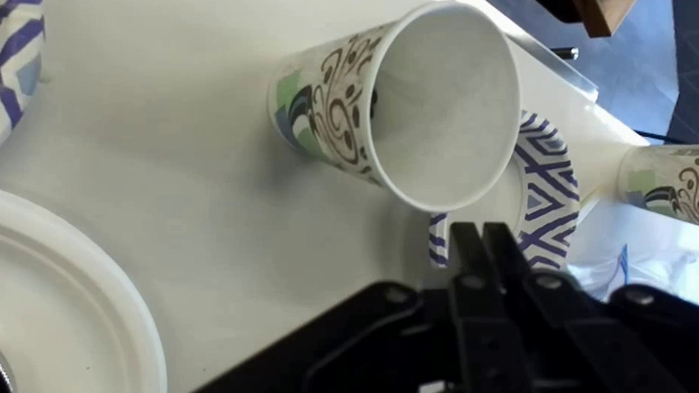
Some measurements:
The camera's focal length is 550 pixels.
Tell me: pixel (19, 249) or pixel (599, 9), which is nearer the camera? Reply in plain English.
That's pixel (19, 249).
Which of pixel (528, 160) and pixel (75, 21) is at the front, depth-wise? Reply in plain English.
Closer: pixel (75, 21)
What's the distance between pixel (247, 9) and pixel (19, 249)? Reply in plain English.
157 millimeters or so.
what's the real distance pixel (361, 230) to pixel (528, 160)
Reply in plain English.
About 154 millimeters, straight-line.
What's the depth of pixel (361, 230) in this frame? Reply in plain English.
Around 354 millimeters.
